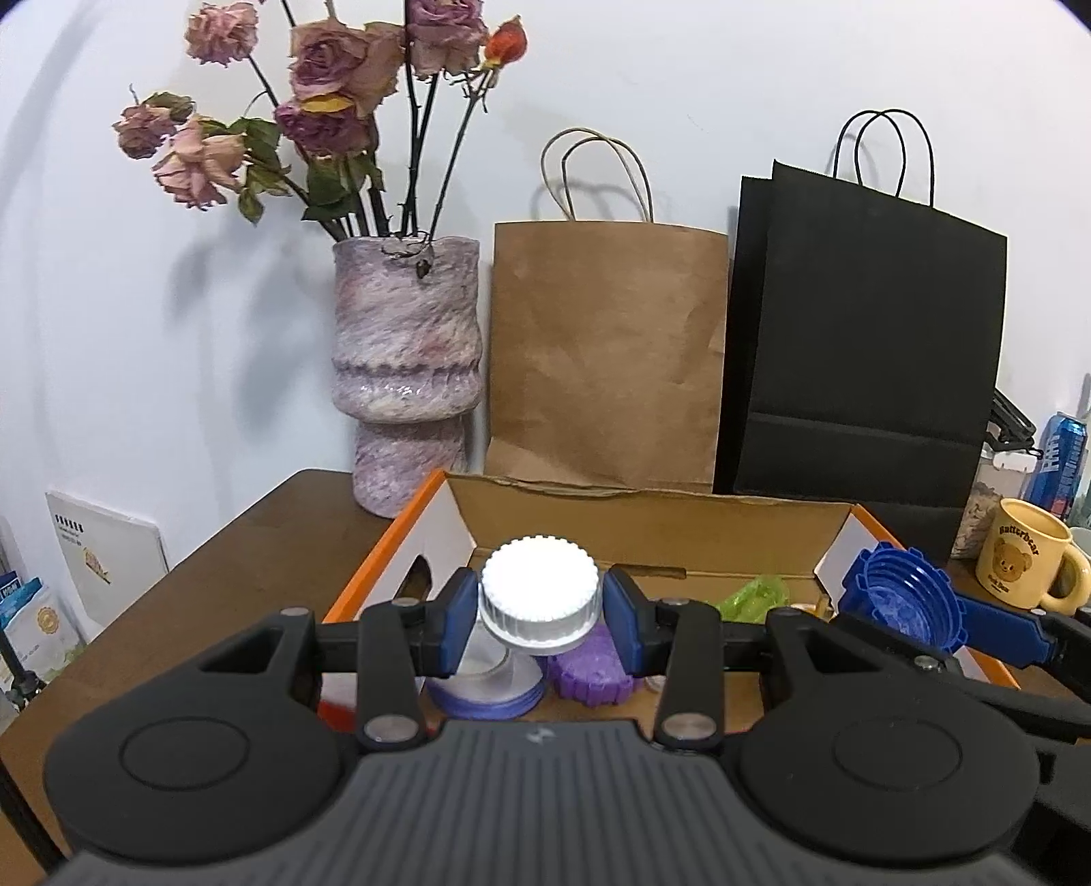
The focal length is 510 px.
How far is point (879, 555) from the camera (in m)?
0.150
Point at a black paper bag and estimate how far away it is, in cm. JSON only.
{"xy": [867, 341], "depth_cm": 33.6}
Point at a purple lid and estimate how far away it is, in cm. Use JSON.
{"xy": [589, 664], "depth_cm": 25.1}
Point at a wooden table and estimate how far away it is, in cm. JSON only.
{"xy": [259, 545], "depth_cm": 37.0}
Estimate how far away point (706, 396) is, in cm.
40.7
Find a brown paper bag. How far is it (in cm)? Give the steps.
Location: (606, 354)
Edge pixels: (492, 301), (725, 315)
Size in the image = sqrt((725 - 492)**2 + (315 - 301)**2) = 233 px
Physical size ~ 20.1 cm
Depth = focal length * physical size / size in the image = 510 * 20.1 / 233 = 44.0 cm
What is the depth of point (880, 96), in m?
0.337
